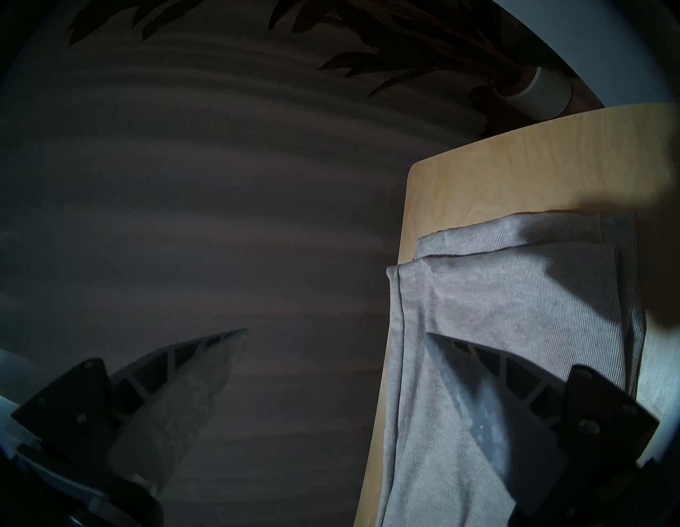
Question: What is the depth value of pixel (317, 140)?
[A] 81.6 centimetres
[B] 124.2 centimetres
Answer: A

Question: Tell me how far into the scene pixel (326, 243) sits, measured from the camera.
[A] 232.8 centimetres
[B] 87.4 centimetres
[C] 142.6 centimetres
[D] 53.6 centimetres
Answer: B

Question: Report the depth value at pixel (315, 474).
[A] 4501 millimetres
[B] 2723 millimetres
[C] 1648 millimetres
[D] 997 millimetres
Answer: D

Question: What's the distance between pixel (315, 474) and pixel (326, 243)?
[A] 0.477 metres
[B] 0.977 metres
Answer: B

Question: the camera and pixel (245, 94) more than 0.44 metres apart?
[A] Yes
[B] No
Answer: A

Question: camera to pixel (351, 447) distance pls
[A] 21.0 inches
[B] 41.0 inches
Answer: B

